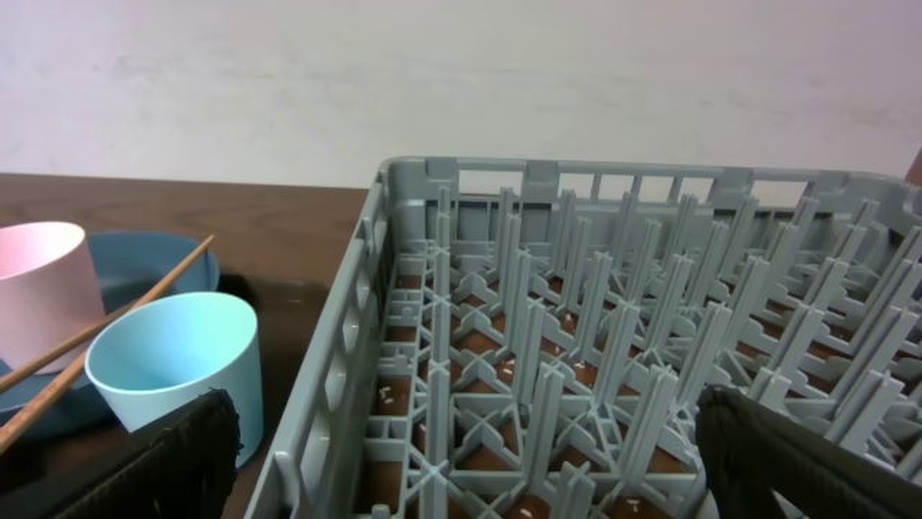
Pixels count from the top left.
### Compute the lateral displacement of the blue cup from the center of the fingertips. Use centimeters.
16.2 cm to the left

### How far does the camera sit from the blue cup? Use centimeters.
26.4 cm

